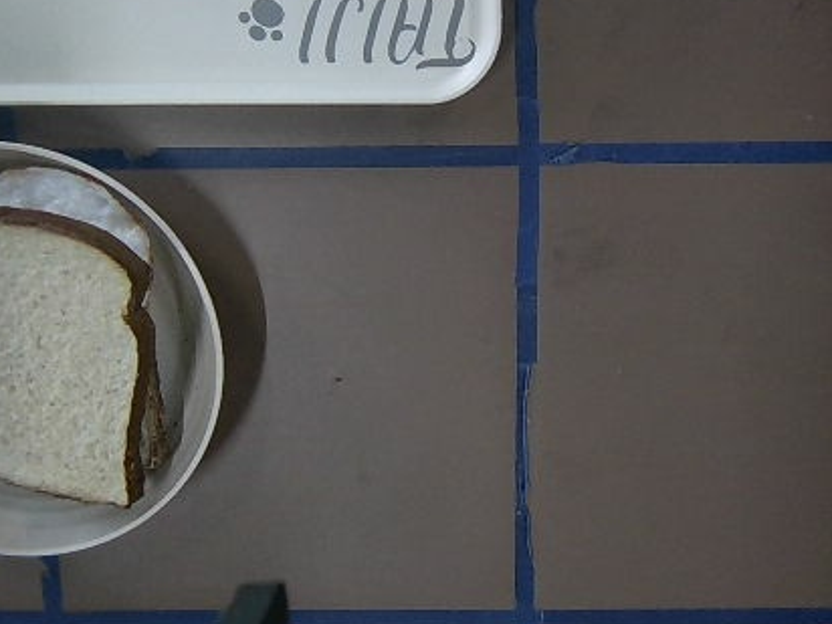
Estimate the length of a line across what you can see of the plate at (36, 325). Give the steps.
Real size ≈ 19.7 cm
Endpoints: (36, 148), (36, 554)
Apparent size = 554 - 148 = 406 px
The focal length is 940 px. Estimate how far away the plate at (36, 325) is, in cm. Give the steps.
Depth = focal length * real size / apparent size = 940 * 19.7 / 406 = 45.6 cm
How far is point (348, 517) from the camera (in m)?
0.475
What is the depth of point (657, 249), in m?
0.448
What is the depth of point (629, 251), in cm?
44.8
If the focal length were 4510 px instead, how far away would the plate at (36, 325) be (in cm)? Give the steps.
Depth = focal length * real size / apparent size = 4510 * 19.7 / 406 = 218.8 cm
